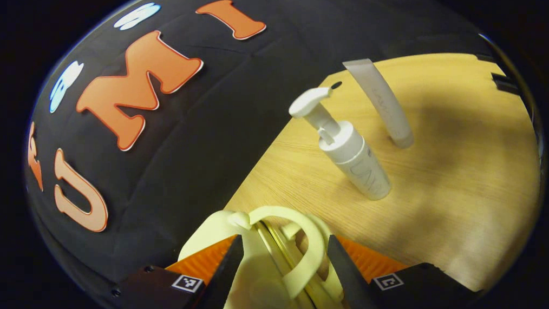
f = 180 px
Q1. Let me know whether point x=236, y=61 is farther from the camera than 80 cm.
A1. no

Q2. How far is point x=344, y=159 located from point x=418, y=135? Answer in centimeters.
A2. 20.5 cm

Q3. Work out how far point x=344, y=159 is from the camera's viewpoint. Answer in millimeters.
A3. 187 mm

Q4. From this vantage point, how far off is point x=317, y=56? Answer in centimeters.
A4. 74.4 cm

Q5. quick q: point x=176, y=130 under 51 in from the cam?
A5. yes

